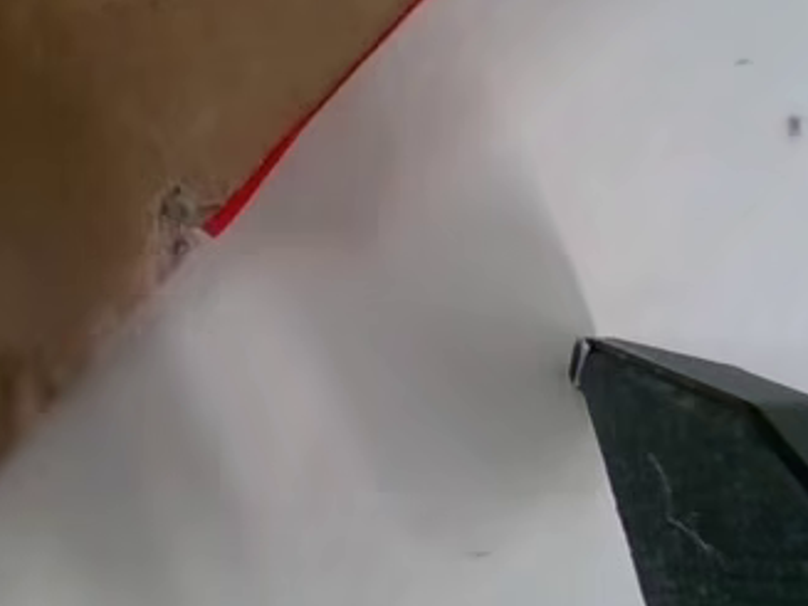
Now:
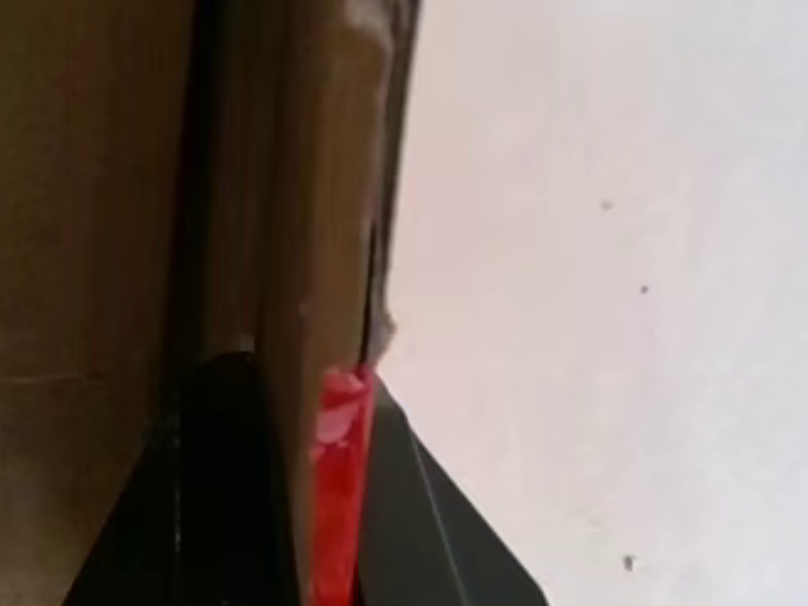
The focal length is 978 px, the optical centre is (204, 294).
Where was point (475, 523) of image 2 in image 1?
on the gripper
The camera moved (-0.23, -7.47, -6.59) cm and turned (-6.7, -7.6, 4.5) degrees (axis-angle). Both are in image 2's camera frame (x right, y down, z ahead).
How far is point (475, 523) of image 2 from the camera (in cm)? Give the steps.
In image 1: it moves with the camera, so can't triangulate
Estimated depth ≈ 7.2 cm
